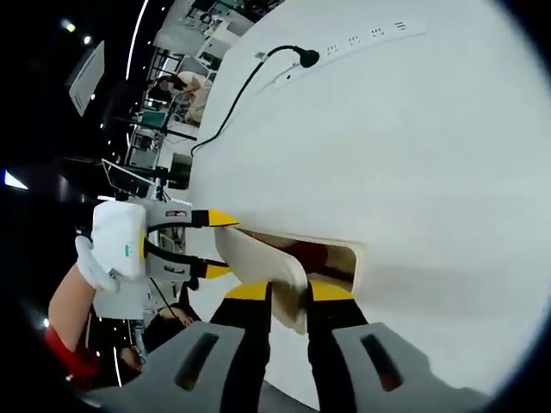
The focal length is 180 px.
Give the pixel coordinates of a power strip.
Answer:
[366, 37]

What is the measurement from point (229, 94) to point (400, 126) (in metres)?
0.495

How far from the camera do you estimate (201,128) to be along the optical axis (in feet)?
1.956

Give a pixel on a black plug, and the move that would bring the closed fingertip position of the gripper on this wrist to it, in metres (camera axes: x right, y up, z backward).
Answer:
(306,58), offset (0.023, 0.291, -0.104)

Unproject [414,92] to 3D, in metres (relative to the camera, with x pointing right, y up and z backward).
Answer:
(0.140, 0.117, -0.133)

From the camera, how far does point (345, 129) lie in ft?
0.636

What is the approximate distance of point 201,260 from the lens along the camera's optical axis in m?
0.210

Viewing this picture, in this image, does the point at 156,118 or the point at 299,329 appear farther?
the point at 156,118

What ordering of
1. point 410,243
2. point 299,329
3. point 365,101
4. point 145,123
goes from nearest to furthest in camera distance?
1. point 299,329
2. point 410,243
3. point 365,101
4. point 145,123

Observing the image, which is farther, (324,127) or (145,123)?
(145,123)

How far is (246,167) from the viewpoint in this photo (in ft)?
1.074

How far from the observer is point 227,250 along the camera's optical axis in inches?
9.18

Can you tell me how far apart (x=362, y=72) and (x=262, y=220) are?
26.0 cm

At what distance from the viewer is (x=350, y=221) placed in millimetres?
179

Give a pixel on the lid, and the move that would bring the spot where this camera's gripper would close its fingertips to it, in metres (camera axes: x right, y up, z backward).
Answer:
[258, 256], offset (-0.033, 0.010, -0.015)

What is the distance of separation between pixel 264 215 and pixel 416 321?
244 millimetres

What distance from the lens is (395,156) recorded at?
151 mm

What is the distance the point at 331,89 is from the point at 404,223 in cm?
19.4

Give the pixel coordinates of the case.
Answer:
[355,262]

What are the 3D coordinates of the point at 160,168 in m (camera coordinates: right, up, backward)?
(-0.556, 0.145, -0.665)

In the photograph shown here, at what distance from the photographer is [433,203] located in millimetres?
121
